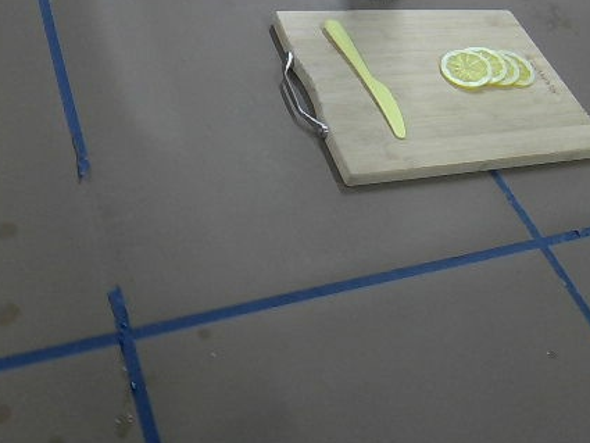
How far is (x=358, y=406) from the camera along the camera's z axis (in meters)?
0.486

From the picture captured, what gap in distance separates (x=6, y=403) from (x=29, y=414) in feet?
0.057

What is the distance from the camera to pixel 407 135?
64.7 cm

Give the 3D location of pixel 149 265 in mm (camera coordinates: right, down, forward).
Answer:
(-116, 35, 513)

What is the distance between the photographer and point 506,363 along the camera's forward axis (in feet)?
1.770

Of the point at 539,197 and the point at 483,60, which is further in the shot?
the point at 483,60

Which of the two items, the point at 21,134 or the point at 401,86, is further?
the point at 401,86

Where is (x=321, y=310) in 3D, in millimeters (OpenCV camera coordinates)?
(22, 72, 527)

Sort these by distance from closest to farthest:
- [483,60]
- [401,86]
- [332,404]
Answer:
[332,404] → [401,86] → [483,60]

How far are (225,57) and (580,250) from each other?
0.409 metres

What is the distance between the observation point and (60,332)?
0.464 m

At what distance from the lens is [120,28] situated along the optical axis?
66.3cm

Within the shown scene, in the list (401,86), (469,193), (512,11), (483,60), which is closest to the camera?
(469,193)

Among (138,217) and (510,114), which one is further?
(510,114)

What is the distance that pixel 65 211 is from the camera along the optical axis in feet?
1.718

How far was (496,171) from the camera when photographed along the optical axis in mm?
673

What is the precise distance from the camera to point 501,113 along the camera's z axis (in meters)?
0.705

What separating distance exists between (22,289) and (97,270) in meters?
0.055

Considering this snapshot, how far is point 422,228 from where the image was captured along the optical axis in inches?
23.75

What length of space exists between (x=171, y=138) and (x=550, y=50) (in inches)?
20.63

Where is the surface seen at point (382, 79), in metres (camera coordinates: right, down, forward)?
(0.093, -0.151, 0.688)

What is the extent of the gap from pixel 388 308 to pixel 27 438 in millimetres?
289

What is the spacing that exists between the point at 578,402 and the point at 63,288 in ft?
1.385
